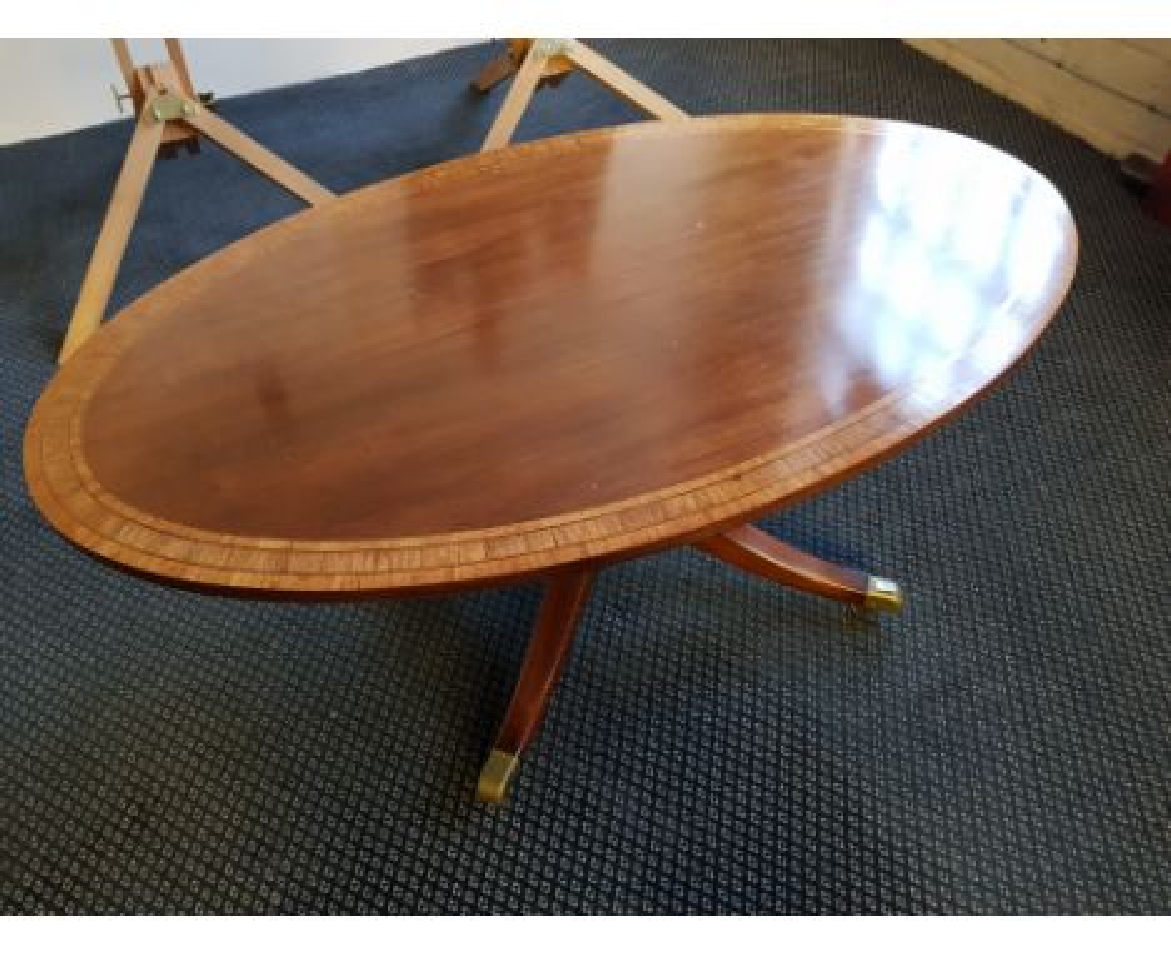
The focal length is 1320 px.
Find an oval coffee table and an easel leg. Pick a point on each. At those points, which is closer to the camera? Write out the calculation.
Oval coffee table: pixel (551, 371), depth ≈ 135.7 cm
Easel leg: pixel (113, 233), depth ≈ 199.1 cm
Compare the depths: 135.7 < 199.1
Closer to the camera: oval coffee table
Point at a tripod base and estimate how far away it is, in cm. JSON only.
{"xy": [554, 71], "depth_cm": 227.5}
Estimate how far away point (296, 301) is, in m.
1.447
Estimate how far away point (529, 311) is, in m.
1.419
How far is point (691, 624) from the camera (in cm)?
165.3
